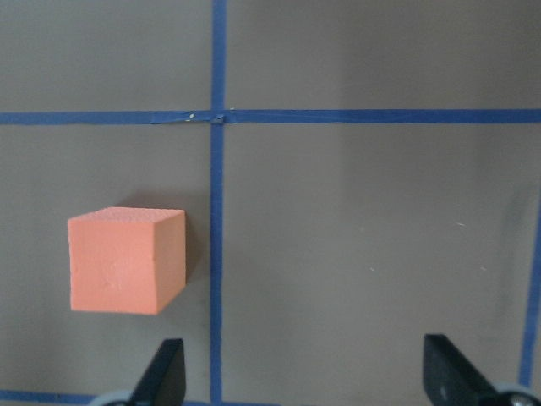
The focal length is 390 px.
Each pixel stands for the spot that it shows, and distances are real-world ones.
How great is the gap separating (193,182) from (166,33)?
11.2 cm

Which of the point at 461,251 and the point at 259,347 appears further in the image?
the point at 259,347

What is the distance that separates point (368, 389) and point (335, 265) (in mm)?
107

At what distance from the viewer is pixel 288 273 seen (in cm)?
30.8

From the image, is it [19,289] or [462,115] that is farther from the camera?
[19,289]

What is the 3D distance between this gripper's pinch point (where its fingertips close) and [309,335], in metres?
0.16

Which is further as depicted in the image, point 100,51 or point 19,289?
point 19,289

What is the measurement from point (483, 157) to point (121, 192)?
27.5cm

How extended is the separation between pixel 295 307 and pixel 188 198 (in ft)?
0.40

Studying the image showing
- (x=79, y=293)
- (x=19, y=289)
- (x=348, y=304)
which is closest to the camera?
(x=79, y=293)

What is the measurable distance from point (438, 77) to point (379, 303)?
17.3 cm

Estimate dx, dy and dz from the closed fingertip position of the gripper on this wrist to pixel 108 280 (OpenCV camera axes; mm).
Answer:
(-117, -9, 92)

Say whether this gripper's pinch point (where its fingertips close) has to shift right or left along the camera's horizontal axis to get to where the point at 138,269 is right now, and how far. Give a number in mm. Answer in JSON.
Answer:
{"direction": "left", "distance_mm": 97}

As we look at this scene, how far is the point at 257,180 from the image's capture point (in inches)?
11.80

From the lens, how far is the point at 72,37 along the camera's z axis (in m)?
0.30

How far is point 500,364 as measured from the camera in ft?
1.00

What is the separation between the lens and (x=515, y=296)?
296 mm

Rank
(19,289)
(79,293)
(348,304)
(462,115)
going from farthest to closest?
(19,289), (348,304), (462,115), (79,293)

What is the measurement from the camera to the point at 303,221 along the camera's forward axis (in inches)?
11.86

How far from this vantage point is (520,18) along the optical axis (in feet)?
0.89

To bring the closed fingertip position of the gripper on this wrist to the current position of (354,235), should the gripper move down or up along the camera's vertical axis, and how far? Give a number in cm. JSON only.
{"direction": "up", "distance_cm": 3.4}

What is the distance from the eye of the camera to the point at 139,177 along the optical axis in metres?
0.31

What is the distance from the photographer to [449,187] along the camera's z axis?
11.36 inches

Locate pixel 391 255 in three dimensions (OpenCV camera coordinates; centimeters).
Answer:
(9.2, 3.9, 29.9)

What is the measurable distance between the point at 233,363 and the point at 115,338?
0.10 meters

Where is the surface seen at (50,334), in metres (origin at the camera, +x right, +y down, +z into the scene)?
(-0.188, 0.111, 0.332)

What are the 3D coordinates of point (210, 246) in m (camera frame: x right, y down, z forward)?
(-0.048, 0.033, 0.310)
